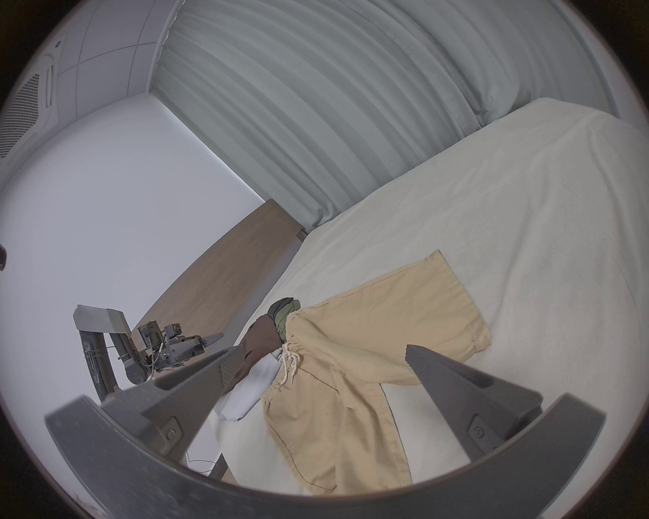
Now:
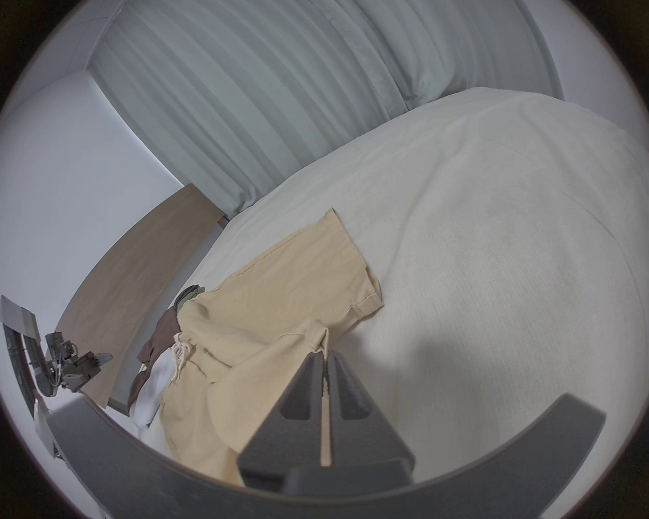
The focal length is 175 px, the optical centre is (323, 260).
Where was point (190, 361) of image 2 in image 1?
[301, 369]
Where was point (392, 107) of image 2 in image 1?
[465, 124]
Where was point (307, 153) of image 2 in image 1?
[383, 171]
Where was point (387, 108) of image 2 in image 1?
[460, 125]
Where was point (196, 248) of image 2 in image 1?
[278, 258]
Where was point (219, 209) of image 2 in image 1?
[298, 223]
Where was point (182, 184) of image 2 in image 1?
[263, 200]
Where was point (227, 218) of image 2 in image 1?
[305, 231]
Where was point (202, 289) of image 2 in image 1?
[297, 302]
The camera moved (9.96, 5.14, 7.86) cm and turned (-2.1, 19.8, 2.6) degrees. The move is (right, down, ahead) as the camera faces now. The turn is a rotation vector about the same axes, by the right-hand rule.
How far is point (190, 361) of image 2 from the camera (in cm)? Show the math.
Match in image 1: (301, 369)
Lens distortion: too large to triangulate
Estimated depth ≈ 27.0 cm
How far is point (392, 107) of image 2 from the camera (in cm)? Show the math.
Match in image 1: (465, 124)
Lens distortion: too large to triangulate
Estimated depth ≈ 73.0 cm
